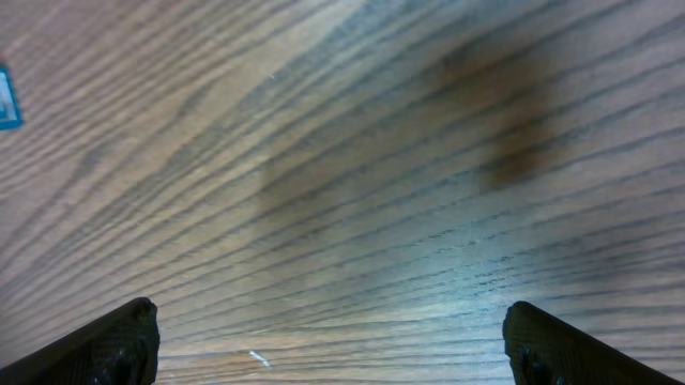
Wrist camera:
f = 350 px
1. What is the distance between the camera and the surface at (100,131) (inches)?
6.3
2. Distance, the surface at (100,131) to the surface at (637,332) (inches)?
9.3
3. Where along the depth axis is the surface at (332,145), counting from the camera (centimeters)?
13.1
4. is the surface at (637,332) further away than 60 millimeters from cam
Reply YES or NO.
YES.
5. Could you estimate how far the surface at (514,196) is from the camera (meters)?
0.120
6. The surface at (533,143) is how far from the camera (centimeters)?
11.2
